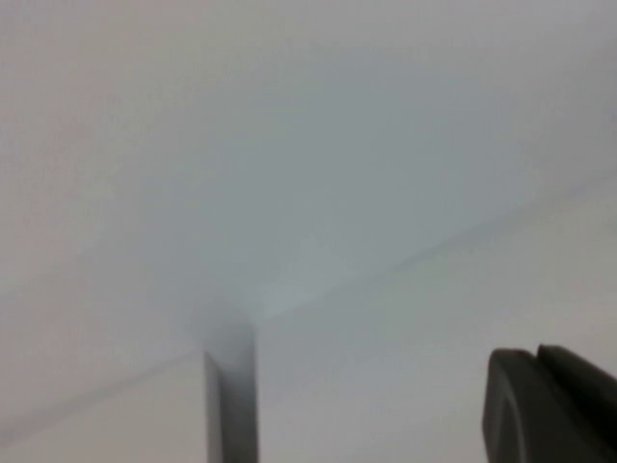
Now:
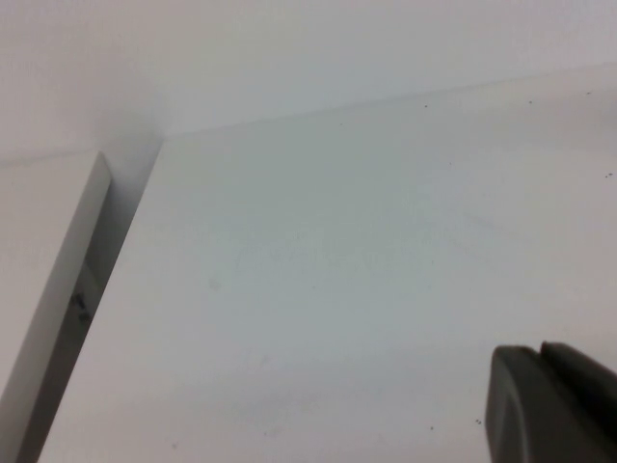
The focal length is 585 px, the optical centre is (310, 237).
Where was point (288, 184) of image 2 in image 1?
[394, 353]
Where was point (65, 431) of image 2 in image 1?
out of view
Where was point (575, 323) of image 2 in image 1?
out of view
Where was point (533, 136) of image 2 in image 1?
[591, 260]
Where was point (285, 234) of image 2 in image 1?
[409, 407]
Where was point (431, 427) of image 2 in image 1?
out of view
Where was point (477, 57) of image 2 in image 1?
[519, 193]
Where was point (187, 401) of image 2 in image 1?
out of view
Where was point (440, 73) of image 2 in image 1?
[490, 213]
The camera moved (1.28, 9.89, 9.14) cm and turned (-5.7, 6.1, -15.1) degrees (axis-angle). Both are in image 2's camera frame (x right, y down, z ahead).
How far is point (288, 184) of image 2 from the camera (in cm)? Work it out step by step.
Same point in image 1: (394, 353)
Lens distortion: small
Without the rotation = (394, 353) rotated by (5.7, -6.1, 15.1) degrees = (306, 303)
Parallax in y = 303 − 184 = 119 px
Pixels from centre = 303 − 237 = 66 px
Depth = (focal length × move down − pixels from centre × move ahead) ÷ parallax = (585 × 9.89 − 66 × 9.14) ÷ 119 = (5785.65 − 603.24) ÷ 119 = 5182.41 ÷ 119 = 43.5 cm
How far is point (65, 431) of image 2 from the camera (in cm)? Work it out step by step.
Same point in image 1: out of view, so can't triangulate
Depth by eye ≈ 29.3 cm
